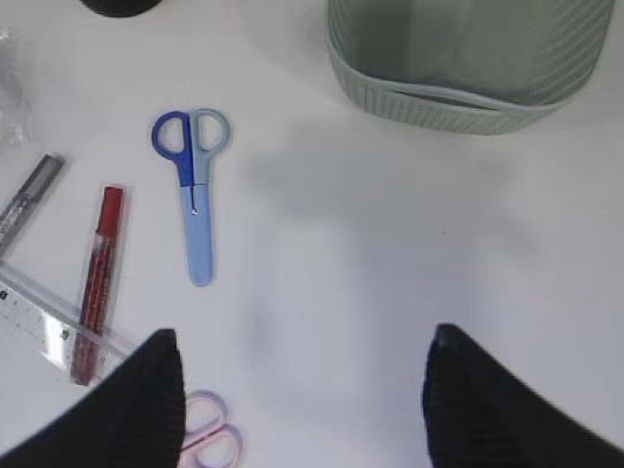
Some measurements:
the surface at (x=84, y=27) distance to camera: 417 millimeters
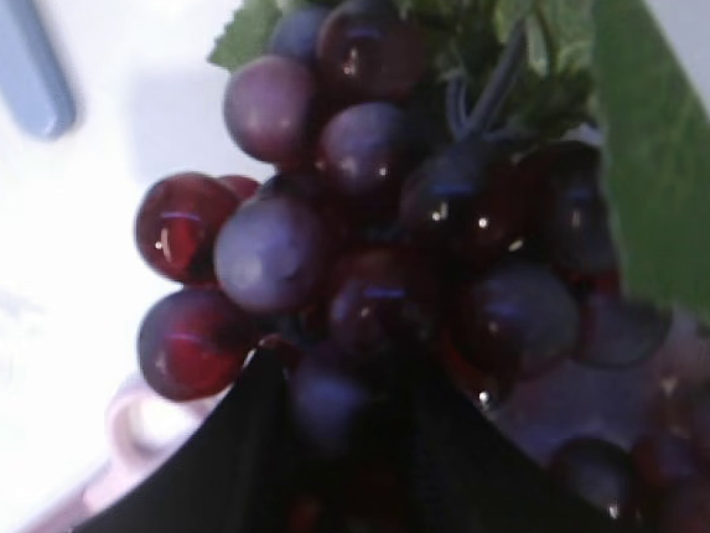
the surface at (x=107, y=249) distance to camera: 158 millimeters
